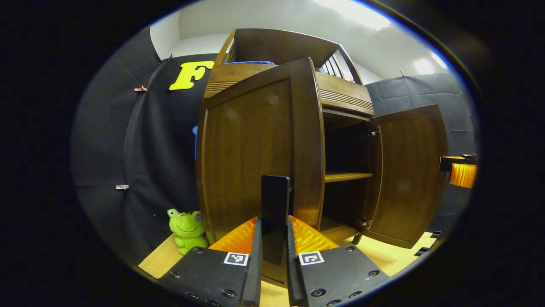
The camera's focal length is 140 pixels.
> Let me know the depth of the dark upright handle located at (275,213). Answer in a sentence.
The dark upright handle located at (275,213) sits 11.5 centimetres from the camera.
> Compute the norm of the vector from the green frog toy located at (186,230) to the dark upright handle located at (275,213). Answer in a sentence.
The straight-line distance between the green frog toy located at (186,230) and the dark upright handle located at (275,213) is 45.8 centimetres.
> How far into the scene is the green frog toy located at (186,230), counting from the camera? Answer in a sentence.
The green frog toy located at (186,230) sits 34.8 centimetres from the camera.
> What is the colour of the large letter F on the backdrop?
Bright yellow.
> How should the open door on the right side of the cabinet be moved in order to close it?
Swing it gently on its hinges.
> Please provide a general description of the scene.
A wooden cabinet with its doors open stands in front of dark curtain-like panels, beneath a pale ceiling with bright lighting. A toy frog sits on the floor to the left, and a large letter F hangs on the backdrop above it. The two jaws of a gripper are visible at the bottom of the view.
